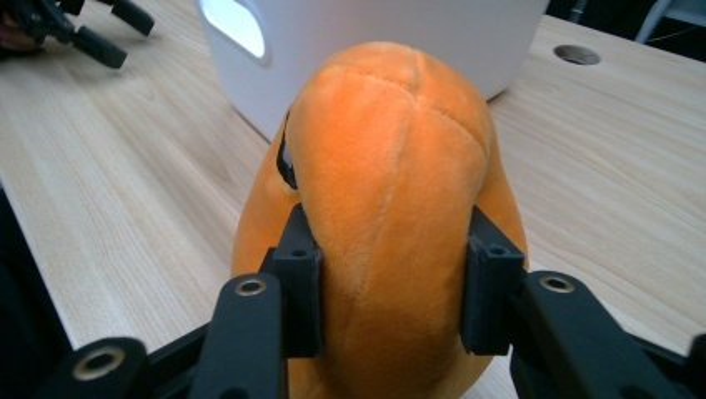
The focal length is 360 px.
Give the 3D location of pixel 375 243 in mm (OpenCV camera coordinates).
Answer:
(5, 9, 72)

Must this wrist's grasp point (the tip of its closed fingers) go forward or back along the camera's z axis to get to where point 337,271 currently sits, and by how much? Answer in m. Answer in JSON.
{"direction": "back", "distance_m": 0.039}

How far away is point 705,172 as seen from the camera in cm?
27.7

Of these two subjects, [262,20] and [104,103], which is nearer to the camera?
[262,20]

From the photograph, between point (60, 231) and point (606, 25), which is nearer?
point (60, 231)

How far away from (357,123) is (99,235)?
226 millimetres

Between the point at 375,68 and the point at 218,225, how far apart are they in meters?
0.19

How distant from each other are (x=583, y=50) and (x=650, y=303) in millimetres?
327

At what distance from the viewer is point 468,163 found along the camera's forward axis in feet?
0.26

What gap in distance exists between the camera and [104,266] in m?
0.21

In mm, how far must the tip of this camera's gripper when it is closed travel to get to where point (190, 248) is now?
157

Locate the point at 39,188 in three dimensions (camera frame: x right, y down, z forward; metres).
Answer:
(-0.223, -0.007, 0.255)

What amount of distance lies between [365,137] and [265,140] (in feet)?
0.77

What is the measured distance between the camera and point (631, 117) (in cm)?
32.5

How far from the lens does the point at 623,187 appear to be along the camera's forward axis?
0.27 meters

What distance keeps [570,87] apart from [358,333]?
0.38 metres

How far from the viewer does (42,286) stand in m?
0.22

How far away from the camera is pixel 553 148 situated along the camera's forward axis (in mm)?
294

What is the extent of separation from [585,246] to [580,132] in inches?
5.07

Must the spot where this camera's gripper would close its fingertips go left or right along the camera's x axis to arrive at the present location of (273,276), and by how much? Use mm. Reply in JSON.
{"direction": "left", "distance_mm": 24}

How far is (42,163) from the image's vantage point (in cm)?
27.3

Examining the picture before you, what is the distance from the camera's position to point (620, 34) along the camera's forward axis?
171.6 centimetres

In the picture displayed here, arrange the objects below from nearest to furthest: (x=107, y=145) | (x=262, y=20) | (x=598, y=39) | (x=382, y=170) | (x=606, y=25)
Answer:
(x=382, y=170)
(x=262, y=20)
(x=107, y=145)
(x=598, y=39)
(x=606, y=25)

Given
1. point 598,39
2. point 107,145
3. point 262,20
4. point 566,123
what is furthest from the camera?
point 598,39

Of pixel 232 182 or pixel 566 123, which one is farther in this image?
pixel 566 123

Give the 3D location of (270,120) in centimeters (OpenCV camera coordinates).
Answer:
(-5.9, -5.7, 26.1)

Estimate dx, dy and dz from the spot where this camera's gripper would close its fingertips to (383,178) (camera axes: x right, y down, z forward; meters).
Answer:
(-0.003, -0.011, -0.040)
